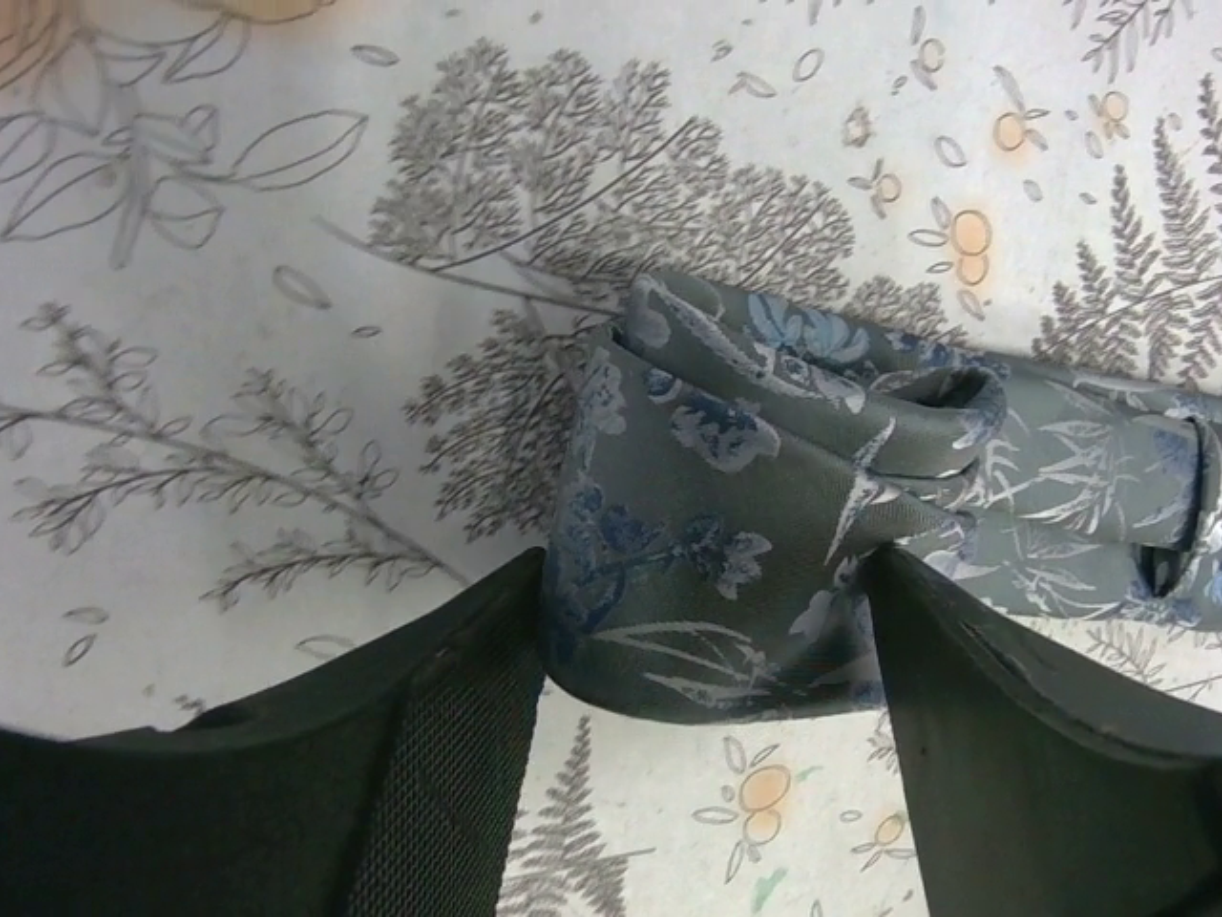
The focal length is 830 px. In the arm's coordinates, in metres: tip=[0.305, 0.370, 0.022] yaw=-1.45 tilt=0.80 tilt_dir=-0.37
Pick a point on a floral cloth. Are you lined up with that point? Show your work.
Floral cloth: at (797, 438)
Where the gripper would land, going straight down: (713, 569)
Gap right in the image ≈ 0.003 m
Gap up in the image ≈ 0.027 m
Image right, in the arm's axes = (cos(yaw), sin(yaw)) = (cos(-1.45), sin(-1.45)) = (0.121, -0.993)
Image up, in the arm's axes = (-sin(yaw), cos(yaw)) = (0.993, 0.121)
Move = gap right * image right + gap up * image up = 0.003 * (0.121, -0.993) + 0.027 * (0.993, 0.121) = (0.027, 0.000) m
Goal = tip + move = (0.305, 0.370) + (0.027, 0.000) = (0.332, 0.370) m
Distance to move = sqrt(0.027^2 + 0.000^2) = 0.027 m
Lined up (within 0.02 m)? 0.027 >= 0.02, so no
